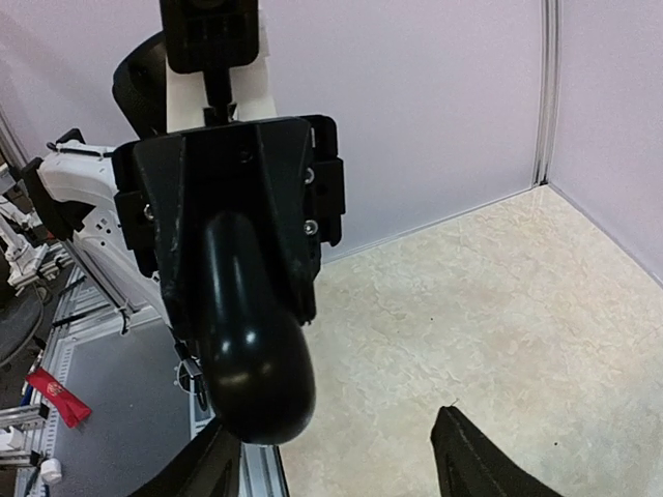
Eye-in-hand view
Tell me the distance from the viewpoint to pixel [60, 170].
28.8 cm
Could you tell me how far apart pixel [478, 387] and pixel [387, 467] really are?
16.5 cm
Work out how far pixel [387, 467] is from the camera's viewpoint.
38.4 cm
Which has the larger distance to the camera, pixel [280, 185] or pixel [478, 387]?
pixel [478, 387]
quick check: pixel [194, 321] or pixel [354, 138] closer to cam?
pixel [194, 321]
Based on this photo, what's the distance between pixel [194, 321] and pixel [280, 185]?
4.4 cm
Give me the depth of pixel [587, 101].
53.1 cm
